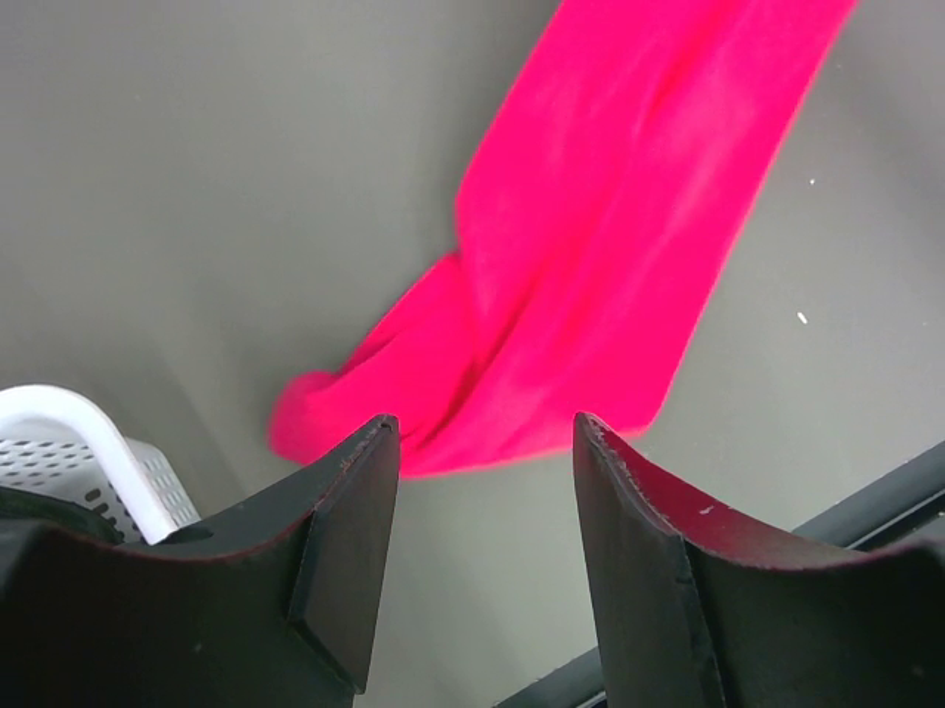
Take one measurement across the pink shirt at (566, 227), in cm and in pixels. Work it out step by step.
Real span ≈ 17.3 cm
Edges: (472, 159), (699, 322)
Span in pixels = √((699 - 472)² + (322 - 159)²) = 279 px
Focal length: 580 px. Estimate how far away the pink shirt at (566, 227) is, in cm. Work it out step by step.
Distance from the camera = focal length × real span / span in pixels = 580 × 17.3 / 279 = 36.0 cm
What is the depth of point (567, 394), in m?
0.335
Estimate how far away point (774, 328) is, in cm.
37.2
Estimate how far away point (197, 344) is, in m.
0.346
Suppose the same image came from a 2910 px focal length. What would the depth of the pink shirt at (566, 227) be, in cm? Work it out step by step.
Distance from the camera = focal length × real span / span in pixels = 2910 × 17.3 / 279 = 180.4 cm
